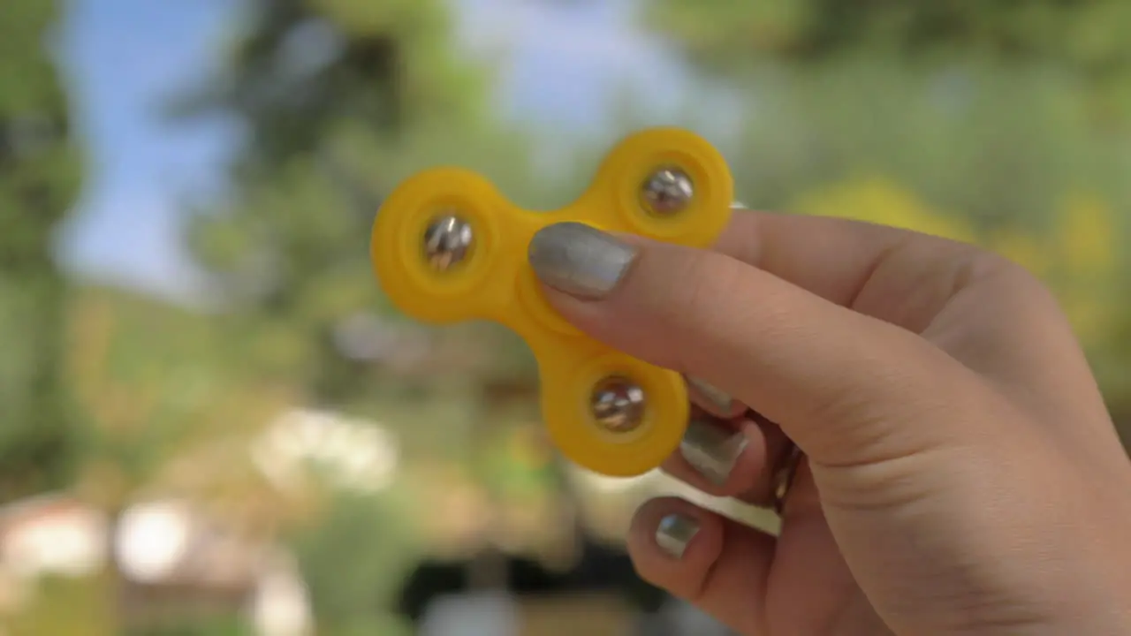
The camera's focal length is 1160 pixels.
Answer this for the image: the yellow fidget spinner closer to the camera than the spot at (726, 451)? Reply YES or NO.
YES
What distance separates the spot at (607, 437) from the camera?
22.3 centimetres
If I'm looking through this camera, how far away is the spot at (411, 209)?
21.5 centimetres
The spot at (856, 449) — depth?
19.8 centimetres
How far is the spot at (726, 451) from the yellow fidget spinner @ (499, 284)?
7.5 centimetres
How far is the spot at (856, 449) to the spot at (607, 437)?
4.8 centimetres
